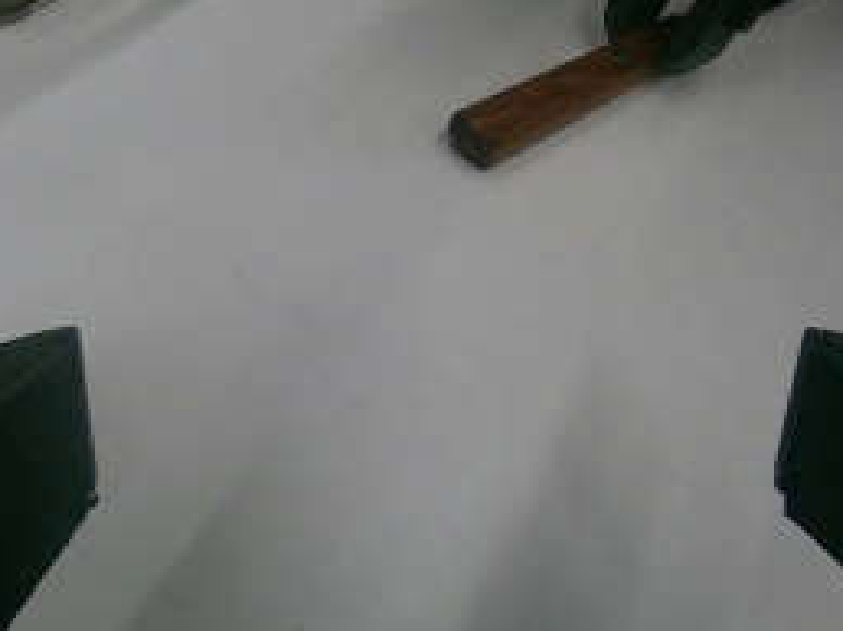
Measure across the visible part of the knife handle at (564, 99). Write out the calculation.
True span ≈ 1.6 cm
Edge pixels: (549, 69), (574, 119)
Span in the image = √((574 − 549)² + (119 − 69)²) = 56 px
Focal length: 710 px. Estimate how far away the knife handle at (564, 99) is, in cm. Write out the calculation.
Distance = focal length × true span ÷ span in the image = 710 × 1.6 ÷ 56 = 20.3 cm
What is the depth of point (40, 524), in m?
0.079
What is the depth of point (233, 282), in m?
0.155
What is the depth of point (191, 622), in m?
0.114
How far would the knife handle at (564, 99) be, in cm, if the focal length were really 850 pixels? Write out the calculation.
Distance = focal length × true span ÷ span in the image = 850 × 1.6 ÷ 56 = 24.3 cm
